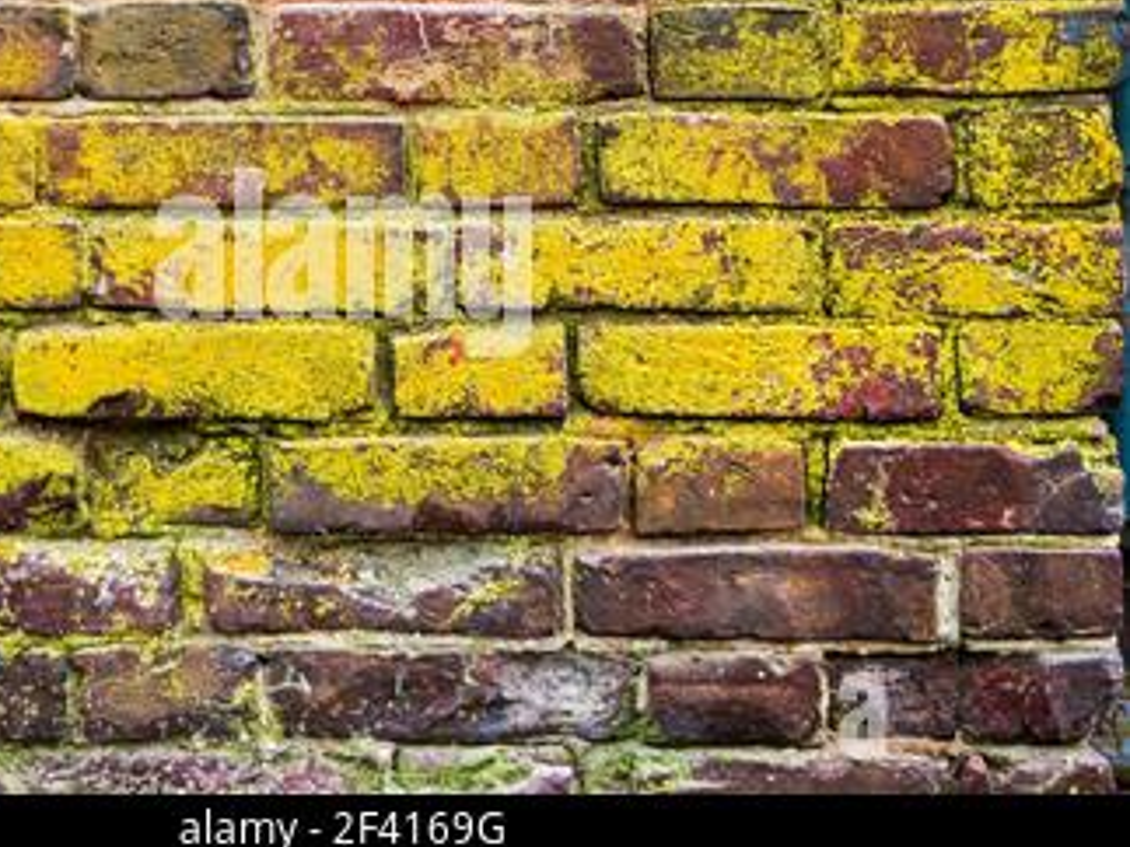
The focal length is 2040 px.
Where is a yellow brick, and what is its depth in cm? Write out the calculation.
Pixel: (197, 372)
Endpoints: (15, 372), (372, 369)
Span in pixels = √((372 - 15)² + (372 - 369)²) = 357 px
True span ≈ 20.9 cm
Distance from the camera = focal length × true span / span in pixels = 2040 × 20.9 / 357 = 119.4 cm
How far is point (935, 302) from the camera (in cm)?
118.9
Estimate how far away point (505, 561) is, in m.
1.21
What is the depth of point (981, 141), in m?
1.19
